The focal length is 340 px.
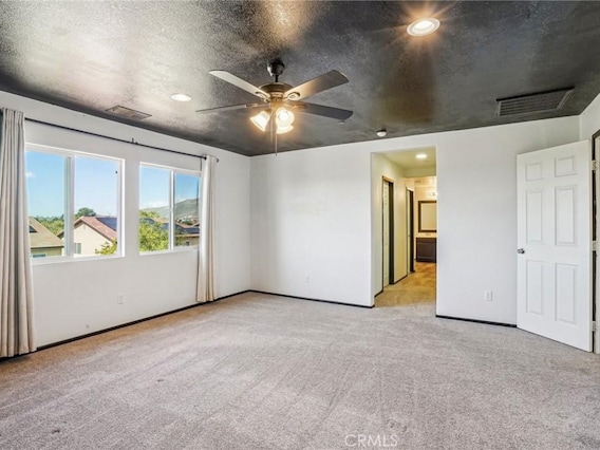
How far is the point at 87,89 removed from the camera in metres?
3.06

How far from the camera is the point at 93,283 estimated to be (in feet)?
12.8

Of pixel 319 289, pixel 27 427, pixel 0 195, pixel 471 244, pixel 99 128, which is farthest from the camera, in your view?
pixel 319 289

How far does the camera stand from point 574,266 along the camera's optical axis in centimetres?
367

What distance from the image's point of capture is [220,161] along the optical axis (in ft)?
18.8

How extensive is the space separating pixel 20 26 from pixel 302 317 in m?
4.07

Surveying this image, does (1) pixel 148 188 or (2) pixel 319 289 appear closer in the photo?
(1) pixel 148 188

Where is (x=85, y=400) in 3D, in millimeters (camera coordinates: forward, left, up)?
(2453, 1584, -1295)

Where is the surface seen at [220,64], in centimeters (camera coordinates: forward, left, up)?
(260, 61, 123)

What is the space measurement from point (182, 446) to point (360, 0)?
2.74 m

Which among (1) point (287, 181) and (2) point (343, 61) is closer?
(2) point (343, 61)

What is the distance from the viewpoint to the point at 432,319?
4.66 metres

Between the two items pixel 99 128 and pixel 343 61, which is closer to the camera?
pixel 343 61

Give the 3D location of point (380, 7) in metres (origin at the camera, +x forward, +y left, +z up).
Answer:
(1.97, -0.46, 1.24)

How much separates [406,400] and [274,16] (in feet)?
8.96

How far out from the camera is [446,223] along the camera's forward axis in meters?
4.78

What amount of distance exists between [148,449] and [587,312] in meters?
4.12

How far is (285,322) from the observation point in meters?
4.46

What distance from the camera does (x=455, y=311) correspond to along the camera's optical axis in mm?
4701

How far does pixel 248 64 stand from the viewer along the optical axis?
2592 millimetres

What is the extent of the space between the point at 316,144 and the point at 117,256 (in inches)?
130

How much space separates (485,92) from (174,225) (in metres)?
4.25

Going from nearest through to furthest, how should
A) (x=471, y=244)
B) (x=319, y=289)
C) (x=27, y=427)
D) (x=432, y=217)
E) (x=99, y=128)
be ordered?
(x=27, y=427)
(x=99, y=128)
(x=471, y=244)
(x=319, y=289)
(x=432, y=217)
